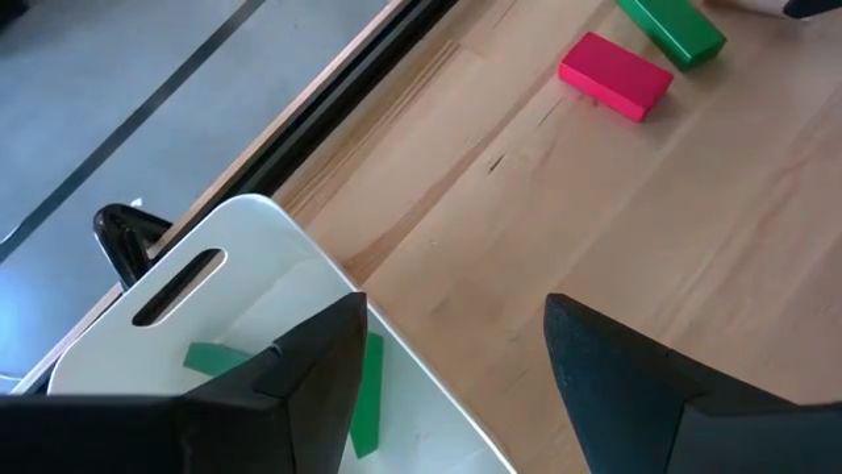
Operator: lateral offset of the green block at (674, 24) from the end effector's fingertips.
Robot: 14.3 centimeters to the right.
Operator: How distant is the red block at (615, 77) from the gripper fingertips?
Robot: About 21.7 centimeters.
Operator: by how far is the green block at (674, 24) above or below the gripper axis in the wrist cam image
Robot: 9.2 centimeters up.
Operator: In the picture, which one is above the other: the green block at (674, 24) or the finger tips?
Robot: The green block at (674, 24).
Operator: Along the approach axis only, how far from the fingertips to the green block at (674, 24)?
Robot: About 19.4 centimeters.
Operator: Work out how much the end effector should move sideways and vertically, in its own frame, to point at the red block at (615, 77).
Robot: 10.5 centimeters to the right and 6.1 centimeters up.
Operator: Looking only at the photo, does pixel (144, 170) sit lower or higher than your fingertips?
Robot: Higher.
